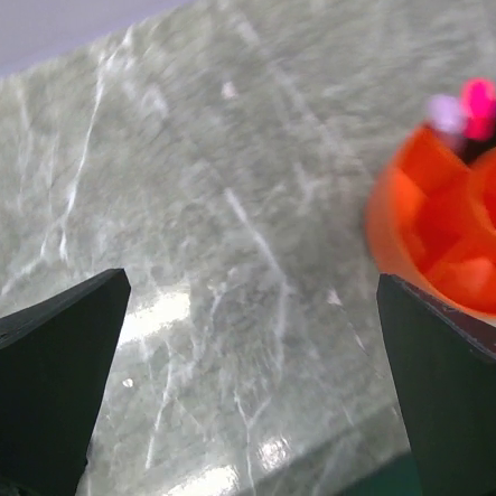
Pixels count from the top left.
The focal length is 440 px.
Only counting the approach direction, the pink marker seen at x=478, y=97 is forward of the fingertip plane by 150 mm.
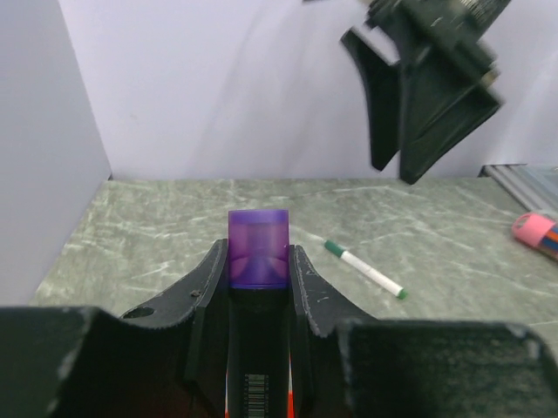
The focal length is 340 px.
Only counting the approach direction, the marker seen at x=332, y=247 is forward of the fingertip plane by 175 mm.
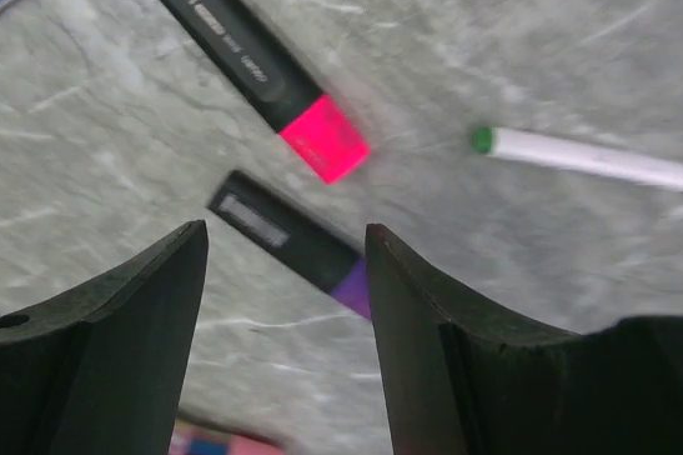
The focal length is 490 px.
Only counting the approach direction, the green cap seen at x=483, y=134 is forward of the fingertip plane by 65 mm.
